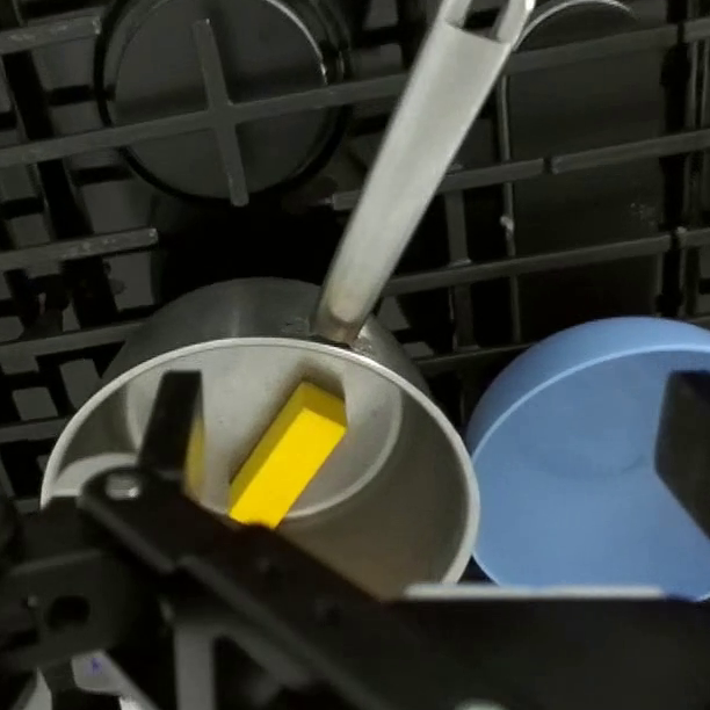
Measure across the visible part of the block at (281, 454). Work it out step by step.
True span ≈ 3.4 cm
Edges: (260, 439), (313, 477)
Span in pixels = sqrt((313 - 260)^2 + (477 - 439)^2) = 65 px
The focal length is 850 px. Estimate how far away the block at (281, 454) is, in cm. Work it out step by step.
Depth = focal length * true span / span in pixels = 850 * 3.4 / 65 = 44.5 cm
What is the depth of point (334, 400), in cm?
44.5
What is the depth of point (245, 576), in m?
0.090
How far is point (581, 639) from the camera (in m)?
0.089
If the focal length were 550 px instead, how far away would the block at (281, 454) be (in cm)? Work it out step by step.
Depth = focal length * true span / span in pixels = 550 * 3.4 / 65 = 28.8 cm
